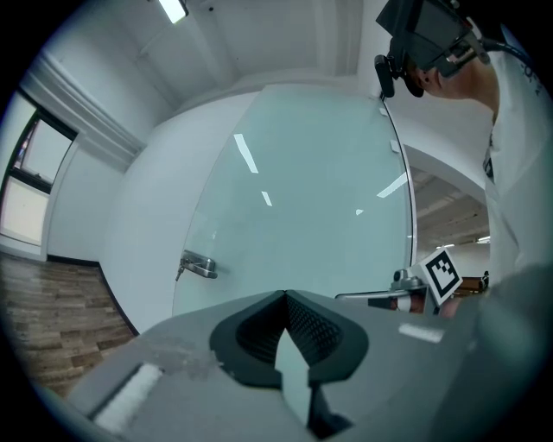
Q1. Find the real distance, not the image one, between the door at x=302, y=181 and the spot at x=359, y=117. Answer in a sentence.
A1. It comes to 57.1 cm.

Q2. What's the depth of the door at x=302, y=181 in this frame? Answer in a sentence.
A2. That's 49.9 cm.

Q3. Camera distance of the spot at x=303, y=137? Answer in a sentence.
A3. That's 55.4 cm.

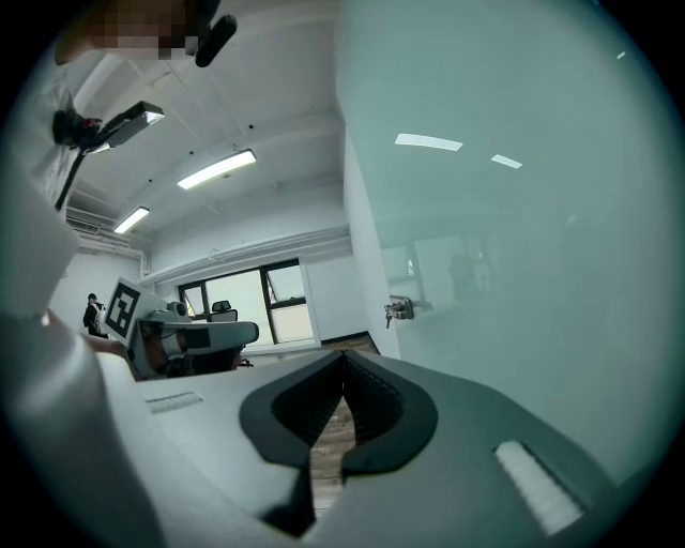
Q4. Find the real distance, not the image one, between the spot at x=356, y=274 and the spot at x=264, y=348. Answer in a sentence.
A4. It comes to 229.2 cm.

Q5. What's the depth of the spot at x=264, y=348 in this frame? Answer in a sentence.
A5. That's 278.5 cm.

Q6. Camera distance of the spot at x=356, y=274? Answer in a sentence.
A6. That's 289.9 cm.

